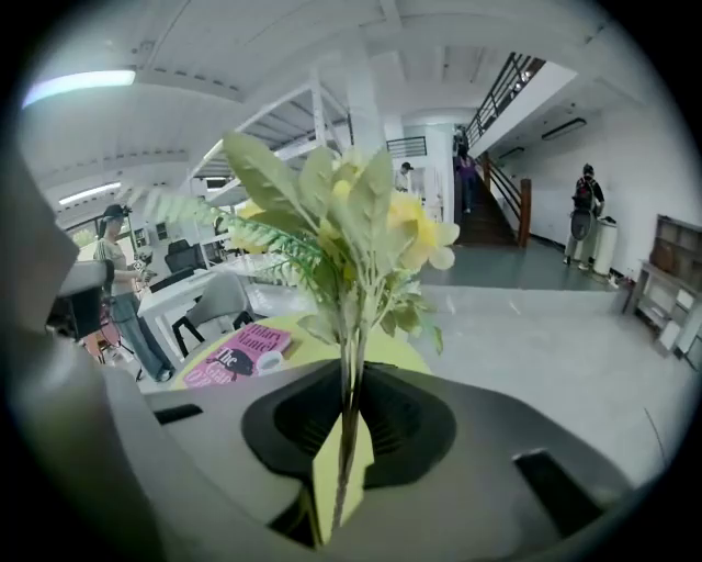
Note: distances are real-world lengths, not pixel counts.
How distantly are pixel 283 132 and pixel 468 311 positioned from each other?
8.111ft

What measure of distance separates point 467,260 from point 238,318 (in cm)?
255.6

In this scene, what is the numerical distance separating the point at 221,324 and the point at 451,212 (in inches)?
153.86

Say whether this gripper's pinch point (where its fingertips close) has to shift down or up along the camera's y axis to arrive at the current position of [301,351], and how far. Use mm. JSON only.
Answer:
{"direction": "down", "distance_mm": 133}

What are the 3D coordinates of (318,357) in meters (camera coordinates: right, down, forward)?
(-0.079, 0.189, 0.362)

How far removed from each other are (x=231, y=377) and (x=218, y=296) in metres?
0.87

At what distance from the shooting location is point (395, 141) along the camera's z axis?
17.762ft

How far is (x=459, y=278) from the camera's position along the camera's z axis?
160.0 cm

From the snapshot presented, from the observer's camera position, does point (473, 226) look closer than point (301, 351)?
No

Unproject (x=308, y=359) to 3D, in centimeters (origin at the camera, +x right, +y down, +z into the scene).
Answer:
(-10.2, 19.3, 35.7)

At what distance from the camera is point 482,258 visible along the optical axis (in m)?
2.02

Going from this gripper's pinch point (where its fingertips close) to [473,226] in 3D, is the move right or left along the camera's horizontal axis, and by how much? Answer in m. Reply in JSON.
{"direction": "right", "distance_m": 2.429}

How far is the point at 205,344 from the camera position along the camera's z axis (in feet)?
2.71

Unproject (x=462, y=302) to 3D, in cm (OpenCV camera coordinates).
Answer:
(107.8, 24.9, 144.2)

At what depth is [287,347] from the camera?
393 millimetres

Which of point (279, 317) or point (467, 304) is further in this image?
point (467, 304)

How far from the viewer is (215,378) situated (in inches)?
10.39

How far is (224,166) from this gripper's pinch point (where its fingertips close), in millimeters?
2467

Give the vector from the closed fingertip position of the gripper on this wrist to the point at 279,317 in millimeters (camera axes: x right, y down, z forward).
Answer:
(-246, 88, 429)

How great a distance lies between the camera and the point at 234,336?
40.4 cm

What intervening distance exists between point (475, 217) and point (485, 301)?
2.52 metres

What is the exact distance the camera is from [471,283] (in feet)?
4.76

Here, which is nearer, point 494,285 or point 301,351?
point 301,351

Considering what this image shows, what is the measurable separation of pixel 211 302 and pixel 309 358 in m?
0.97

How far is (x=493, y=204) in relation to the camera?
2996mm

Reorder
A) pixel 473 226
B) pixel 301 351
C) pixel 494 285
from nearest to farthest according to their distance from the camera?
pixel 301 351 → pixel 494 285 → pixel 473 226

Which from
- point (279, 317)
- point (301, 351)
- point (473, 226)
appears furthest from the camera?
point (473, 226)
